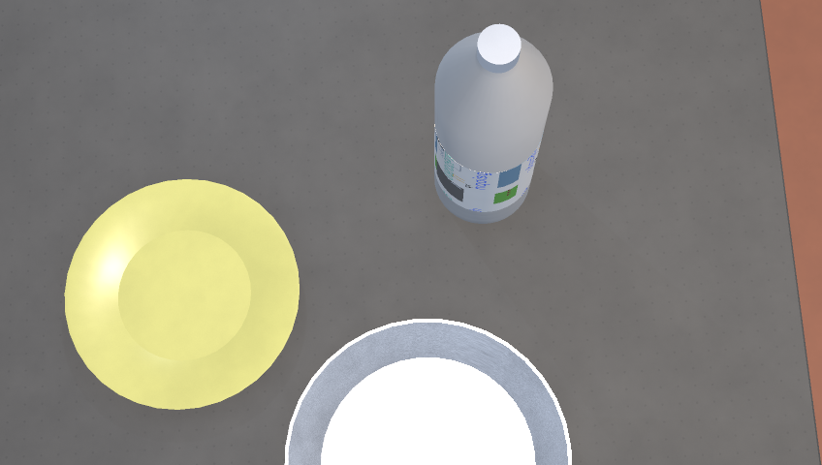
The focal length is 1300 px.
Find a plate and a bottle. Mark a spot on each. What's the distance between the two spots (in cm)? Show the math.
Plate: at (181, 294), depth ≈ 116.5 cm
Bottle: at (489, 123), depth ≈ 94.3 cm
Difference in the image plane ≈ 29.5 cm
Depth difference = 116.5 − 94.3 = 22.2 cm
Distance = √(difference in the image plane² + depth difference²) = √(29.5² + 22.2²) = 36.9 cm
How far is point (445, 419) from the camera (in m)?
1.132
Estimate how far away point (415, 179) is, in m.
1.193
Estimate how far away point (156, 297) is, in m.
1.164
